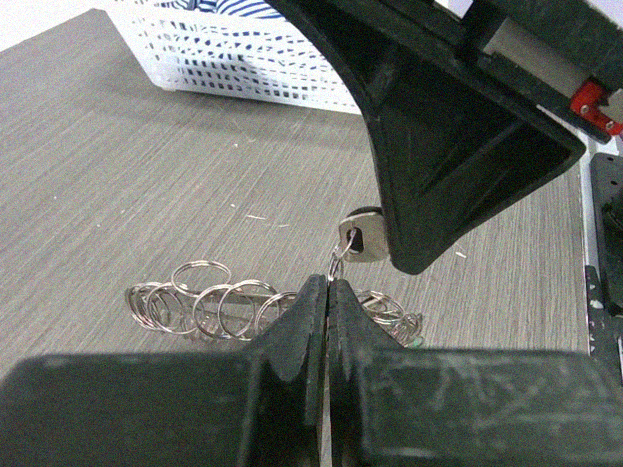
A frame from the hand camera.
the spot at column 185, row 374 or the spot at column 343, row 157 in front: The spot at column 185, row 374.
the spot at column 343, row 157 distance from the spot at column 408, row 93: 29.7 centimeters.
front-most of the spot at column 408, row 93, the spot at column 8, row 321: The spot at column 408, row 93.
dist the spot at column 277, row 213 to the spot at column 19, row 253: 19.8 centimeters.
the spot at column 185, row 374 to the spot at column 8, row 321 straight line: 32.2 centimeters.
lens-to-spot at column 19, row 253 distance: 32.8 centimeters.
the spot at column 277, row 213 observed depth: 36.0 centimeters.
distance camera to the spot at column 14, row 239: 33.7 centimeters.
